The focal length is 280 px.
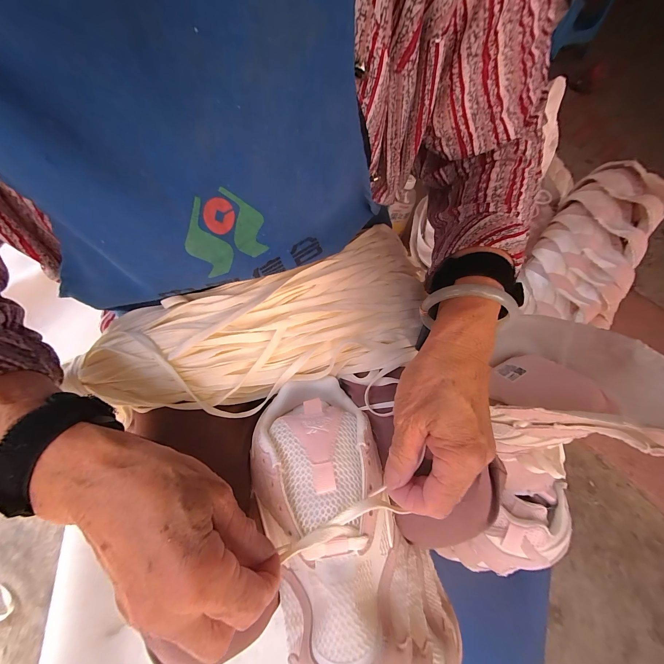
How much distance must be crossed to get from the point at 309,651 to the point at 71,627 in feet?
2.026

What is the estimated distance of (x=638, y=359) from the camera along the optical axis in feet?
0.789

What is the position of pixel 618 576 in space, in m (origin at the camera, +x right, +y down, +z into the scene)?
(0.582, 0.496, 0.567)

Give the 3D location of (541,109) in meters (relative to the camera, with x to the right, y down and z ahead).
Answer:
(0.162, -0.173, 0.217)

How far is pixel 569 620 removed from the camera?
1.729 feet

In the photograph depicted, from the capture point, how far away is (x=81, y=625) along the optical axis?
0.483 metres

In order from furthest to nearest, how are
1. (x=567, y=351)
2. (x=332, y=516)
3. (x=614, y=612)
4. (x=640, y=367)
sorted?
(x=614, y=612)
(x=567, y=351)
(x=640, y=367)
(x=332, y=516)

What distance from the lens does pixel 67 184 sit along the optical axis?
0.500 ft

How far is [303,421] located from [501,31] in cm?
29.7

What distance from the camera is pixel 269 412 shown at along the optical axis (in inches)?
10.56

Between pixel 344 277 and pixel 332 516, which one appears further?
pixel 344 277

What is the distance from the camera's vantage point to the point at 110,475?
0.145 m

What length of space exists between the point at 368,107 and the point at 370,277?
141mm

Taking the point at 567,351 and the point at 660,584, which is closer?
the point at 567,351

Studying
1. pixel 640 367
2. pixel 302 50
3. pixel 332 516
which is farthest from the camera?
pixel 640 367

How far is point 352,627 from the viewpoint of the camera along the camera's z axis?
16.7 cm

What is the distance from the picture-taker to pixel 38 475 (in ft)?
0.456

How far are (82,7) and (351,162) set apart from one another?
15.2 centimetres

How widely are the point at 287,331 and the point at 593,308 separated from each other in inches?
21.81

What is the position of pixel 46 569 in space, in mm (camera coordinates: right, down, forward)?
(-569, 473, 557)

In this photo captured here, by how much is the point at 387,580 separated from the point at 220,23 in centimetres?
34.7

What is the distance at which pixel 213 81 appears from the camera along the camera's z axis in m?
0.148

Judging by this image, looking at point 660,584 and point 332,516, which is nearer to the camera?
point 332,516
